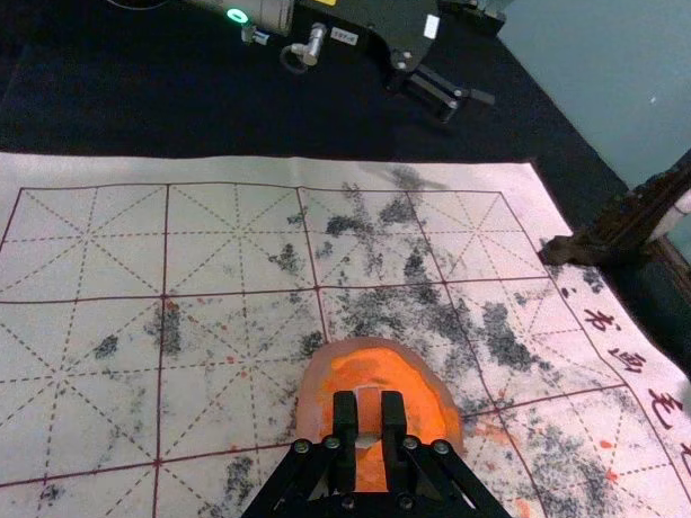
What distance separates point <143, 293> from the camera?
About 28 cm
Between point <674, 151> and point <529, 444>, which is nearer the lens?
Point <529, 444>
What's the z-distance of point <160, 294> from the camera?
About 28 cm
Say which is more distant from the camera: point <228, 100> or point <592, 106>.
Point <592, 106>
